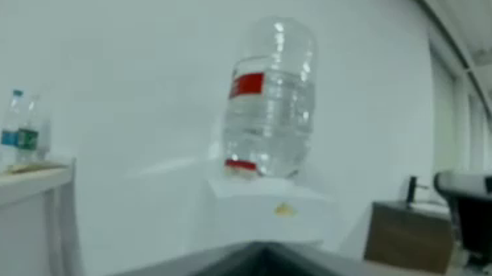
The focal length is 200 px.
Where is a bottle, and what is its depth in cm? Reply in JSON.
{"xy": [268, 122], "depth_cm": 45.1}
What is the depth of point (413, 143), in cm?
122.1
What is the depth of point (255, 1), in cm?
76.0
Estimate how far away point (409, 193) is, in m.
1.116
